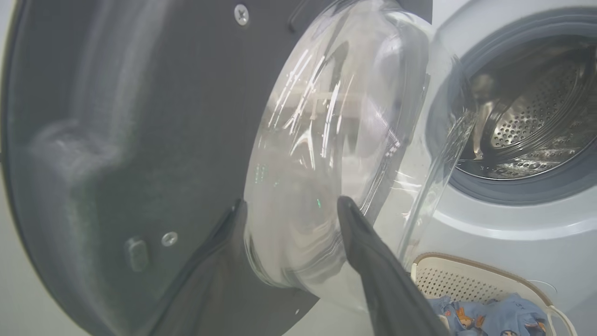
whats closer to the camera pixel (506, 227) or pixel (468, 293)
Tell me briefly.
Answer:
pixel (506, 227)
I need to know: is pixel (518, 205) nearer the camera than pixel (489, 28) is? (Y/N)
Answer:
N
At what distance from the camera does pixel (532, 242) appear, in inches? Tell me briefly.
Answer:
Around 17.3 in.
